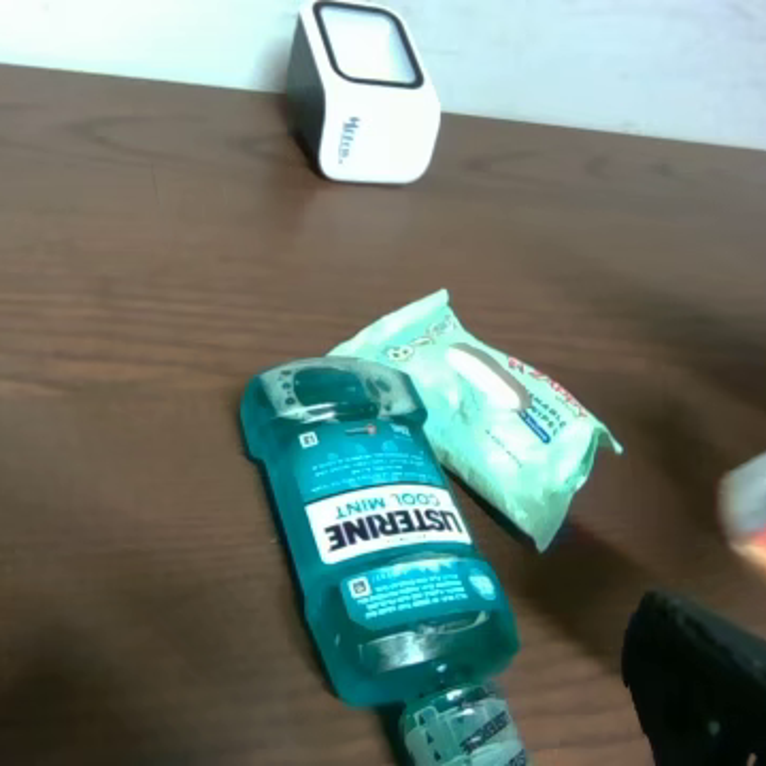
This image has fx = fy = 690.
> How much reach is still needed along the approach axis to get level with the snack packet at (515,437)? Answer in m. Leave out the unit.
0.177
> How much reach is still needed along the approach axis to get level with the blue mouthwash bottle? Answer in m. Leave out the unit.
0.092
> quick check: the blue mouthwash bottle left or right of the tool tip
right
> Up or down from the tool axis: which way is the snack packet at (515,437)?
down
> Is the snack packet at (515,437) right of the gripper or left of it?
right
